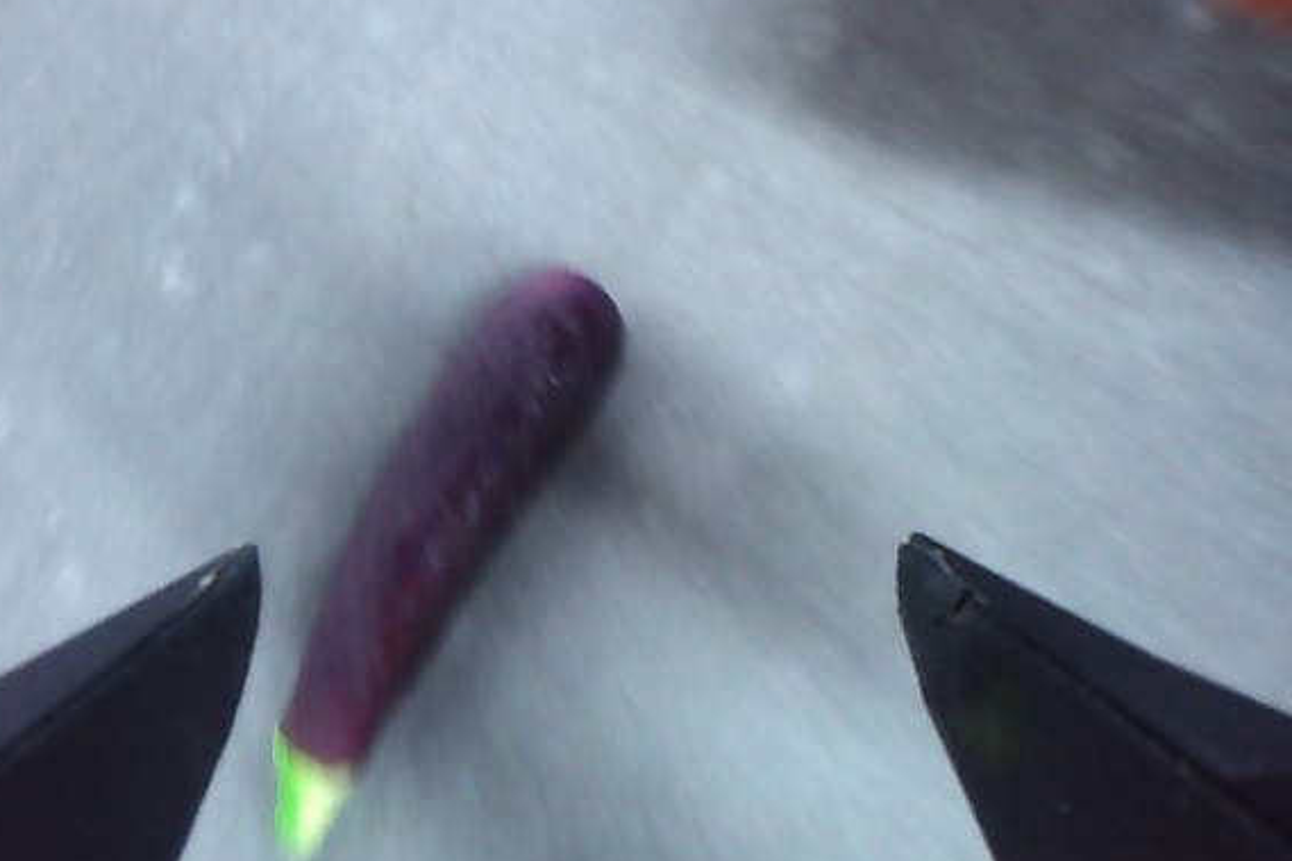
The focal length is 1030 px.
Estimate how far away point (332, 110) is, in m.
0.373
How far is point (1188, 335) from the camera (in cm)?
27.0
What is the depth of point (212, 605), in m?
0.110
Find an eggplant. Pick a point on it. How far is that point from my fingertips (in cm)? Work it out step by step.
Where the fingertips would meet: at (581, 573), depth ≈ 13.3 cm
Eggplant: at (523, 385), depth ≈ 28.1 cm
Forward = object depth - fingertip depth = 28.1 - 13.3 = 14.8 cm
Right of the fingertips ≈ -1.6 cm
Down from the fingertips ≈ -2.2 cm
Total distance = √(forward² + right² + down²) = √(14.8² + (-1.6)² + (-2.2)²) = 15.0 cm
